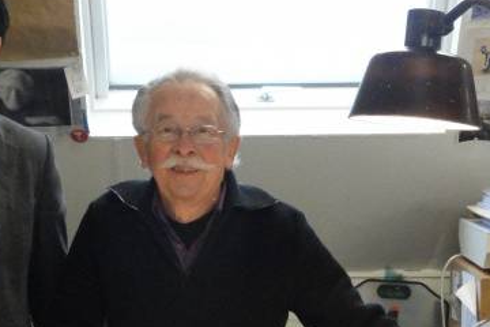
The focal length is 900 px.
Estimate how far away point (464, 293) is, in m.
2.527
